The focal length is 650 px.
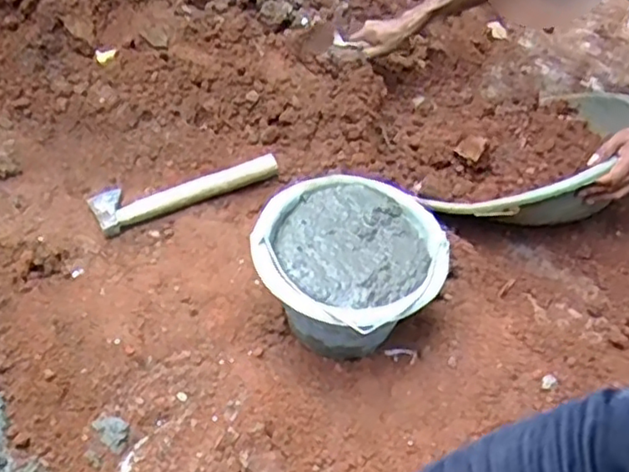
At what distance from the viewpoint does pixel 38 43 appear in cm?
119.0

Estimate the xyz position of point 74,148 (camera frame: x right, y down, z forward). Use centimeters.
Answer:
(-42.9, -15.6, 116.8)

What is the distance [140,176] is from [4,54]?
0.348 metres

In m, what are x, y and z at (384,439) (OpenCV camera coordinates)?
(0.088, 0.256, 0.819)

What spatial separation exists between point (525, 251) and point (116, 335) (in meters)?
0.715

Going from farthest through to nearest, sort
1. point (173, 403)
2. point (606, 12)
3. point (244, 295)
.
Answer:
point (606, 12)
point (244, 295)
point (173, 403)

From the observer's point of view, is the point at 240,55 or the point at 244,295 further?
the point at 240,55

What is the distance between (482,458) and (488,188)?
0.880 m

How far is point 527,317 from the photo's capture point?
1.077 metres

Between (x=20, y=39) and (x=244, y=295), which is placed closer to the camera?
(x=244, y=295)

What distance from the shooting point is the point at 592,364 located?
3.233 feet

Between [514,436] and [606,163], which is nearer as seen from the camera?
[514,436]

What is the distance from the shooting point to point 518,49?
1553mm

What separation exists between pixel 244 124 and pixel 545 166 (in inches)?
21.97

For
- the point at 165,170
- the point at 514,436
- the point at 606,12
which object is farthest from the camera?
the point at 606,12

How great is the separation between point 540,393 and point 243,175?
578mm

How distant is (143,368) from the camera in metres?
0.884

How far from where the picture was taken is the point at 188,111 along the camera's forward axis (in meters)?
1.214

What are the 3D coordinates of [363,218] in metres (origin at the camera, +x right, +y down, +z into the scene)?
(0.067, -0.024, 0.891)

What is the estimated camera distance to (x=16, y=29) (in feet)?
3.862

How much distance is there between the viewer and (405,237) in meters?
0.885

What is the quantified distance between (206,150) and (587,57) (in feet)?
3.263

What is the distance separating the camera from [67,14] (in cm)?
121.1
